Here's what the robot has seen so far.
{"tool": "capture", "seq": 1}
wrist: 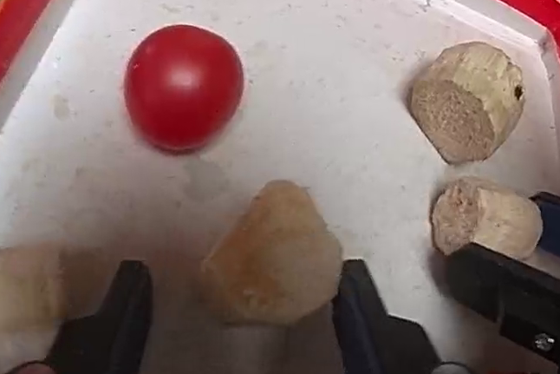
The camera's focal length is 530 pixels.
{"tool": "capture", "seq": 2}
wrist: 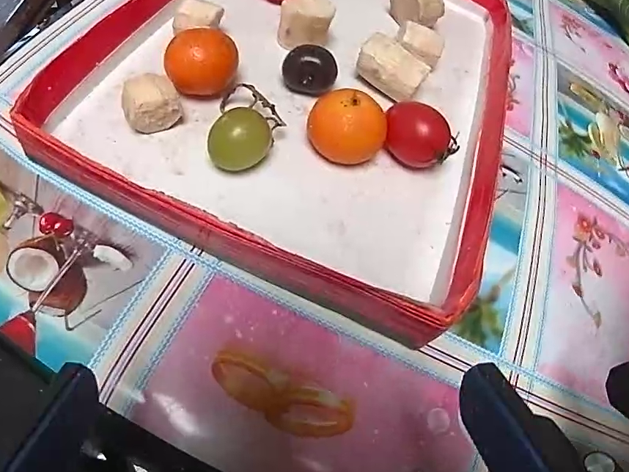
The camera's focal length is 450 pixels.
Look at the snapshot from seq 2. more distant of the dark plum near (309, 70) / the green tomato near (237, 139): the dark plum
